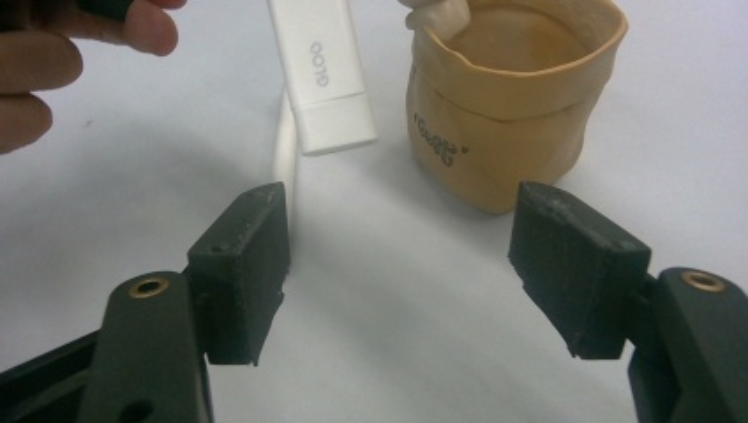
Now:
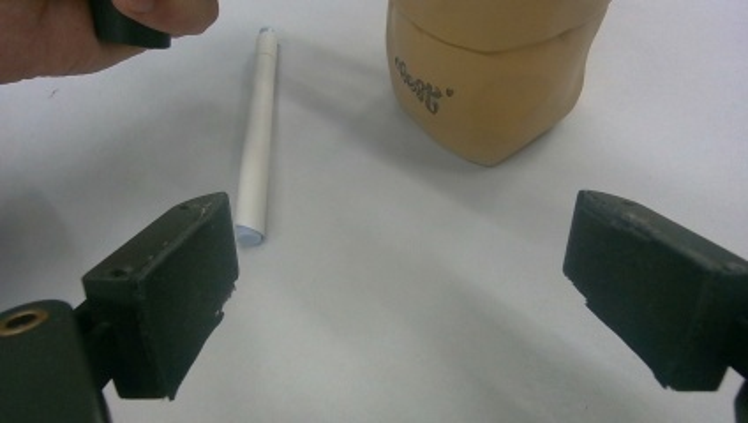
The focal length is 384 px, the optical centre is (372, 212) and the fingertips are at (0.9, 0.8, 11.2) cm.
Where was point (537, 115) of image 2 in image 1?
[541, 173]
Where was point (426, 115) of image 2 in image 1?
[440, 166]
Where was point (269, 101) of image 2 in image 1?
[292, 147]
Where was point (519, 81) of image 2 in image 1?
[527, 145]
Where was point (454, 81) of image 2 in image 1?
[469, 141]
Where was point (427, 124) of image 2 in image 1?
[442, 174]
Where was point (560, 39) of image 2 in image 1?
[563, 112]
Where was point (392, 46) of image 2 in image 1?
[412, 104]
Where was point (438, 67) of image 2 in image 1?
[456, 128]
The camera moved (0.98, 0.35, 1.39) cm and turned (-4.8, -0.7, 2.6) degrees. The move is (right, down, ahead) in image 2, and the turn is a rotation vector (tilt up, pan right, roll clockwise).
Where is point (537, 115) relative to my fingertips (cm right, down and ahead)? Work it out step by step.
Same point in image 1: (541, 173)
Lens distortion: small
Without the rotation = (541, 173) rotated by (4.8, 0.7, -2.6) degrees = (546, 132)
Parallax in y = 132 − 115 = 17 px
Pixels from centre = 132 − 212 = -80 px
Depth = (focal length × move down − pixels from centre × move ahead) ÷ parallax = (384 × 0.35 − (-80) × 1.39) ÷ 17 = (134.4 − (-111.2)) ÷ 17 = 245.6 ÷ 17 = 14.4 cm
Right of the camera = (x − centre x) × depth ÷ focal length = (537 − 372) × 14.4 ÷ 384 = 6.2 cm
Down from the camera = (y − centre y) × depth ÷ focal length = (115 − 212) × 14.4 ÷ 384 = -3.6 cm
Offset = (right, down, depth) − fingertips = (6.2, -3.6, 14.4) − (0.9, 0.8, 11.2) = (5.3, -4.4, 3.2) cm
Between the fingers? no
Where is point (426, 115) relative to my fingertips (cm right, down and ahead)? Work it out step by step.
Same point in image 1: (440, 166)
Lens distortion: small
Without the rotation = (440, 166) rotated by (4.8, 0.7, -2.6) degrees = (443, 130)
Parallax in x = 443 − 426 = 17 px
Pixels from centre = 443 − 372 = 71 px
Depth = (focal length × move right − pixels from centre × move ahead) ÷ parallax = (384 × 0.98 − 71 × 1.39) ÷ 17 = (376.32 − 98.69) ÷ 17 = 277.63 ÷ 17 = 16.3 cm
Right of the camera = (x − centre x) × depth ÷ focal length = (426 − 372) × 16.3 ÷ 384 = 2.3 cm
Down from the camera = (y − centre y) × depth ÷ focal length = (115 − 212) × 16.3 ÷ 384 = -4.1 cm
Offset = (right, down, depth) − fingertips = (2.3, -4.1, 16.3) − (0.9, 0.8, 11.2) = (1.4, -4.9, 5.1) cm
Between the fingers? no
